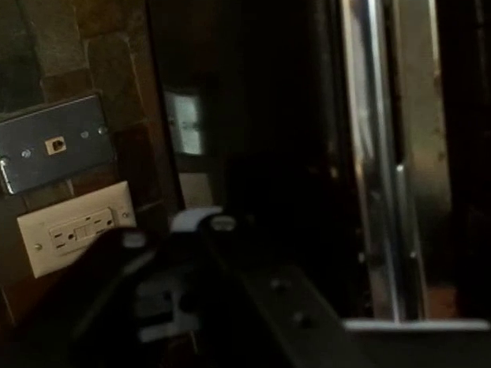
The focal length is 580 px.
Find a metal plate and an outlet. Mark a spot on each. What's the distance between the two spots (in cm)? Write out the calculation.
Metal plate: pixel (50, 144), depth ≈ 59.0 cm
Outlet: pixel (76, 229), depth ≈ 62.6 cm
Gap in the image plane ≈ 9.4 cm
Depth gap = 62.6 − 59.0 = 3.6 cm
Total distance = √(gap in the image plane² + depth gap²) = √(9.4² + 3.6²) = 10.1 cm
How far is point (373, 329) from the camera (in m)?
0.097
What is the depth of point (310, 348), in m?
0.081
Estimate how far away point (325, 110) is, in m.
0.136
